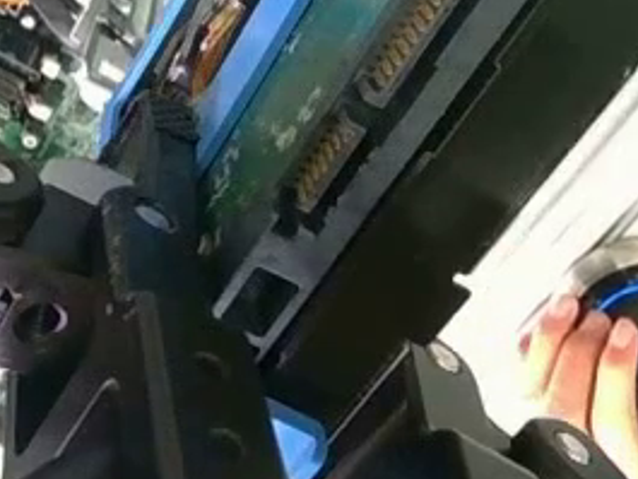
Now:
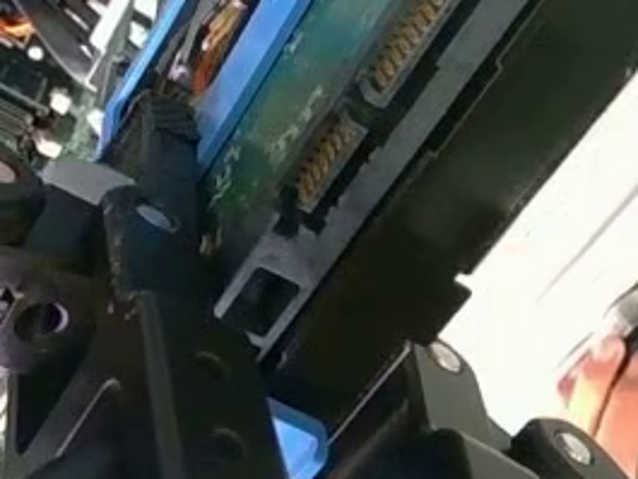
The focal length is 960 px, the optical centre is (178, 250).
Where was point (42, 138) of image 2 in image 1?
[33, 102]
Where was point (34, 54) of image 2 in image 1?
[27, 22]
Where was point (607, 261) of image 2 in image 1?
[565, 225]
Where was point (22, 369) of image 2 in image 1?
on the gripper
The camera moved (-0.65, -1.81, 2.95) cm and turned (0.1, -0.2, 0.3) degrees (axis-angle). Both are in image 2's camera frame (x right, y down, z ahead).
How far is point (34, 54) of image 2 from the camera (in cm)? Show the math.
In image 1: (27, 22)
Lens distortion: small
Corrected for the turn = (27, 22) rotated by (-0.1, 0.2, -0.3) degrees = (29, 25)
Shift in y = 25 - 54 = -29 px
Pixels from centre = 25 - 250 = -225 px
Depth = (focal length × move down - pixels from centre × move ahead) / shift = (960 × (-1.81) - (-225) × 2.95) / (-29) = (-1737.6 - (-663.75)) / (-29) = -1073.85 / (-29) = 37.0 cm
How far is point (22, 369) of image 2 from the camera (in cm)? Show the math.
In image 1: it moves with the camera, so can't triangulate
Depth by eye ≈ 10.8 cm
